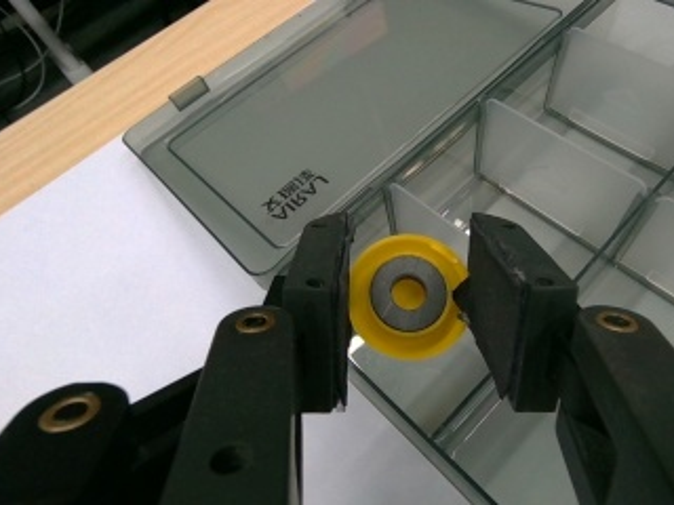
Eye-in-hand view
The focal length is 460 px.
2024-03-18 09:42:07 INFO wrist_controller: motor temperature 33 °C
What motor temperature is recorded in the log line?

The recorded motor temperature is 33 °C.

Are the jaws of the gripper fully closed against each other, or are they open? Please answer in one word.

Open

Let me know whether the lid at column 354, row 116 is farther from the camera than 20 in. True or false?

false

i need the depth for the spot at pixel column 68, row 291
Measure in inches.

8.2

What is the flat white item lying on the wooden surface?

It appears to be a sheet of white paper.

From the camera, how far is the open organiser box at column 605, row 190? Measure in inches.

5.5

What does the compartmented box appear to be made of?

The box appears to be made of translucent grey plastic.

